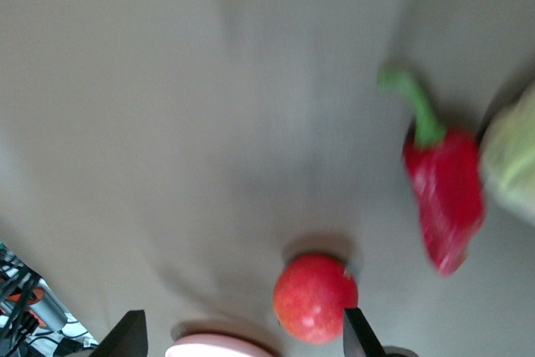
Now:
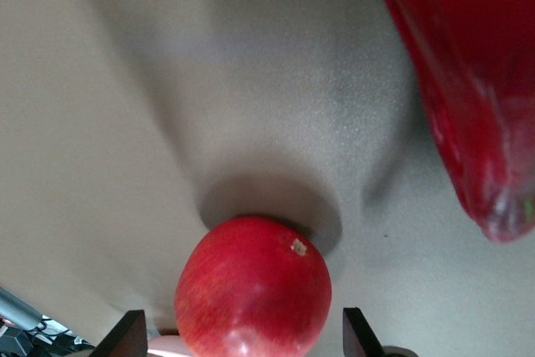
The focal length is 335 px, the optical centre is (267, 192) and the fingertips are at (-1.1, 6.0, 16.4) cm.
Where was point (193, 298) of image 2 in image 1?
[296, 298]
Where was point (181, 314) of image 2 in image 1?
[285, 305]
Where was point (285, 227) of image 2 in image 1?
[336, 259]
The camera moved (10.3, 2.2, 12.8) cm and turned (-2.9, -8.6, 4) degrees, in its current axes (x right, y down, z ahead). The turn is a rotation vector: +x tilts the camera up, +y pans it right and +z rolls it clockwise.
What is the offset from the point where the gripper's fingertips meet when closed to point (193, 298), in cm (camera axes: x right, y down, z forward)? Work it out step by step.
Match in image 1: (296, 298)
Lens distortion: small
With the camera's turn undone = (296, 298) rotated by (2.9, 8.6, -4) degrees = (354, 278)
Parallax in x = 354 − 193 = 161 px
Pixels from centre = 354 − 267 = 87 px
Depth = (focal length × move right − pixels from centre × move ahead) ÷ parallax = (335 × 10.3 − 87 × 12.8) ÷ 161 = (3450.5 − 1113.6) ÷ 161 = 2336.9 ÷ 161 = 14.5 cm
Right of the camera = (x − centre x) × depth ÷ focal length = (193 − 267) × 14.5 ÷ 335 = -3.2 cm
Down from the camera = (y − centre y) × depth ÷ focal length = (298 − 192) × 14.5 ÷ 335 = 4.6 cm
Offset = (right, down, depth) − fingertips = (-3.2, 4.6, 14.5) − (-1.1, 6.0, 16.4) = (-2.1, -1.4, -1.9) cm
Between the fingers? maybe
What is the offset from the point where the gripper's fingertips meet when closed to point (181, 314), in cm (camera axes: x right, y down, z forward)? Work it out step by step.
Match in image 1: (285, 305)
Lens distortion: small
With the camera's turn undone = (285, 305) rotated by (2.9, 8.6, -4) degrees = (343, 285)
Parallax in x = 343 − 181 = 162 px
Pixels from centre = 343 − 267 = 76 px
Depth = (focal length × move right − pixels from centre × move ahead) ÷ parallax = (335 × 10.3 − 76 × 12.8) ÷ 162 = (3450.5 − 972.8) ÷ 162 = 2477.7 ÷ 162 = 15.3 cm
Right of the camera = (x − centre x) × depth ÷ focal length = (181 − 267) × 15.3 ÷ 335 = -3.9 cm
Down from the camera = (y − centre y) × depth ÷ focal length = (314 − 192) × 15.3 ÷ 335 = 5.6 cm
Offset = (right, down, depth) − fingertips = (-3.9, 5.6, 15.3) − (-1.1, 6.0, 16.4) = (-2.8, -0.4, -1.1) cm
Between the fingers? maybe
